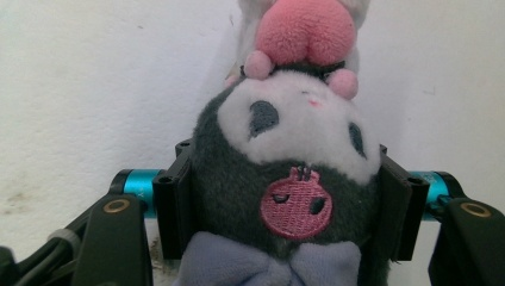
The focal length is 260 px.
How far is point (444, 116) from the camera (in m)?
0.135
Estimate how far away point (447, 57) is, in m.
0.144
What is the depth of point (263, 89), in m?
0.066
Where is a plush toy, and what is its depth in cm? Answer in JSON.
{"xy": [286, 157], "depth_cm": 5.8}
